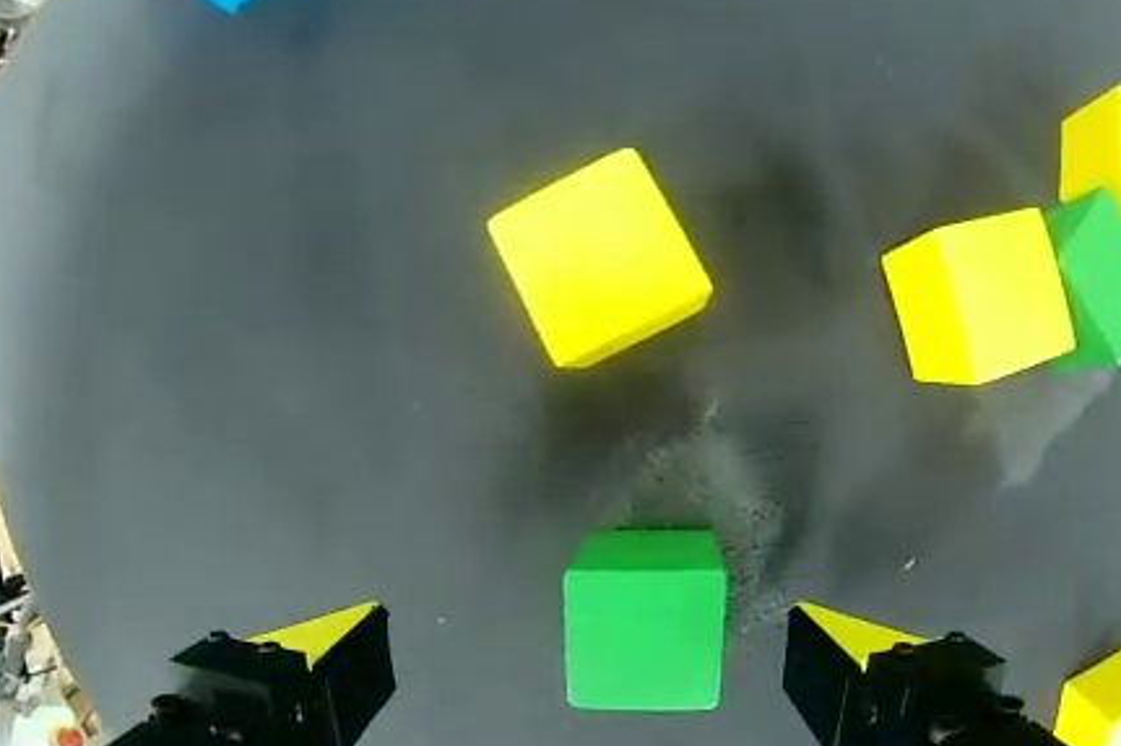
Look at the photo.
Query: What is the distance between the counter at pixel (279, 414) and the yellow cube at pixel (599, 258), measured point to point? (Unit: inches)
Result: 4.0 inches.
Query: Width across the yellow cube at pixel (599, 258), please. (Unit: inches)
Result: 1.2 inches.
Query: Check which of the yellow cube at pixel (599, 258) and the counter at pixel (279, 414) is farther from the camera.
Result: The counter.
